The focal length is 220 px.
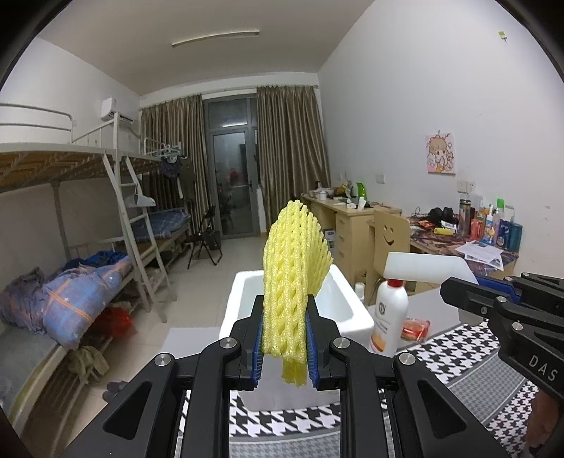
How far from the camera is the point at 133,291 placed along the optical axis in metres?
1.862

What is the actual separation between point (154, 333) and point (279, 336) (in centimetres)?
183.5

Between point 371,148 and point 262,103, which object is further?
point 262,103

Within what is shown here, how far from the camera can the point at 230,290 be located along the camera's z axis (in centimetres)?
214.3

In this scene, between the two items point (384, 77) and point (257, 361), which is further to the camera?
point (384, 77)

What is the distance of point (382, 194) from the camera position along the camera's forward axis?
6.903ft

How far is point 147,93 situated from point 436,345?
15.908 feet

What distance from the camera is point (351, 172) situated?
2.773 meters

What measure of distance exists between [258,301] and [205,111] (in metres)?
4.133

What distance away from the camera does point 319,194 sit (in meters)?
2.779

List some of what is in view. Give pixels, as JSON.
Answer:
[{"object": "yellow foam net", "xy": [294, 278]}]

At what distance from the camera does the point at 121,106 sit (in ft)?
7.269

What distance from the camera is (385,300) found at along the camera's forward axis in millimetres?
314

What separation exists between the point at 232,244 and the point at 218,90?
281.4 cm

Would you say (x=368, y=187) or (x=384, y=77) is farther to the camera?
(x=368, y=187)

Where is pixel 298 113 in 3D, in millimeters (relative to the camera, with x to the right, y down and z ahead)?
(265, -2303, 3293)

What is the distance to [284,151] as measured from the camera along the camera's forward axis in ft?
11.368

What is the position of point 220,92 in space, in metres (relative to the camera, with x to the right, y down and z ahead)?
(-1.125, -2.730, 3.043)
